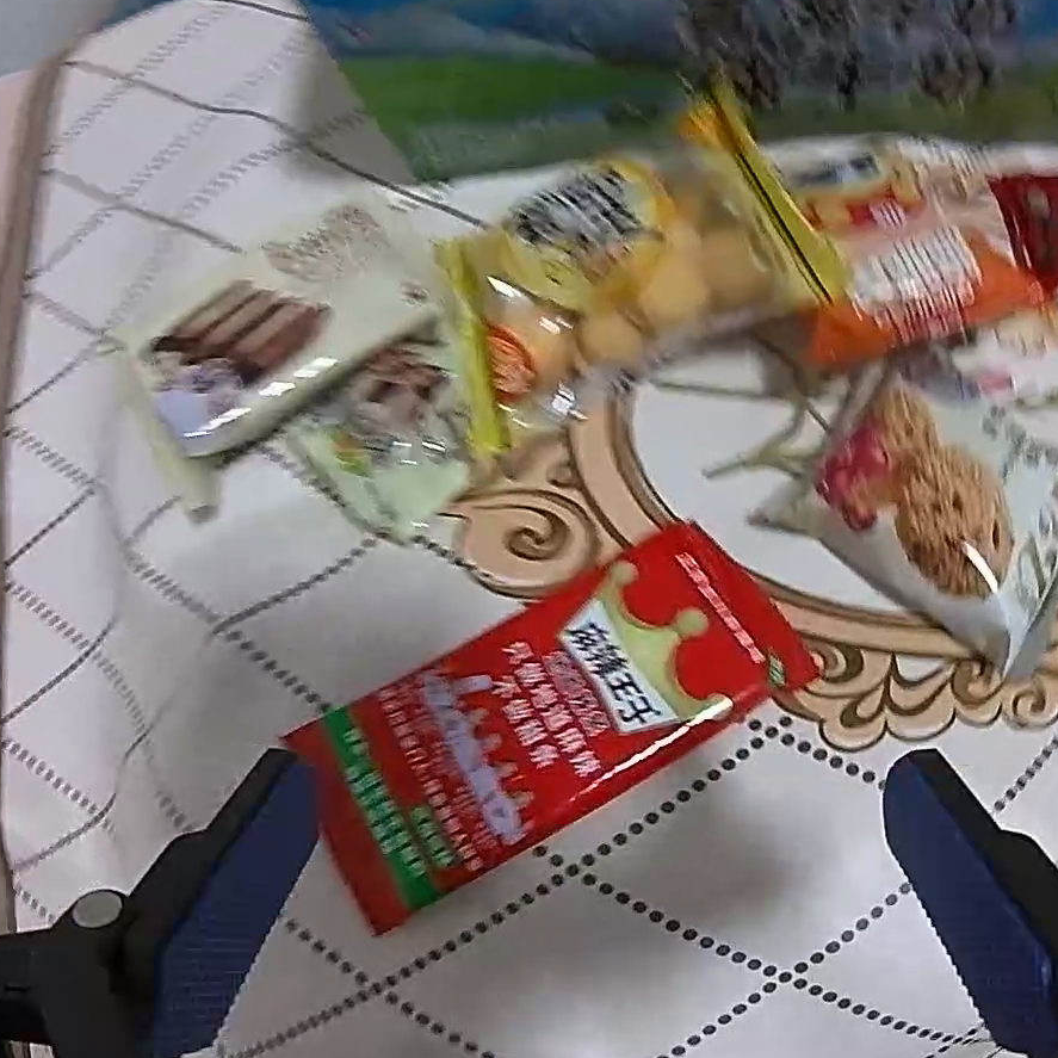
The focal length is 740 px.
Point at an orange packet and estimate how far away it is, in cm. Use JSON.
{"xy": [916, 270], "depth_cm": 19.2}
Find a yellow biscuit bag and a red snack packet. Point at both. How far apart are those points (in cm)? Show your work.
Yellow biscuit bag: at (629, 270), depth ≈ 20.4 cm
Red snack packet: at (550, 725), depth ≈ 17.6 cm
Difference in the image plane ≈ 12.4 cm
Depth difference = 20.4 - 17.6 = 2.8 cm
Total distance = √(difference in the image plane² + depth difference²) = √(12.4² + 2.8²) = 12.7 cm
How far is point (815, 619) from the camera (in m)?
0.186
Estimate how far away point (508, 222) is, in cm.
21.0
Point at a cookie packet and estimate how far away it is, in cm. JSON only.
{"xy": [950, 497], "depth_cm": 18.4}
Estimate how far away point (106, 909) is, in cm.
6.3
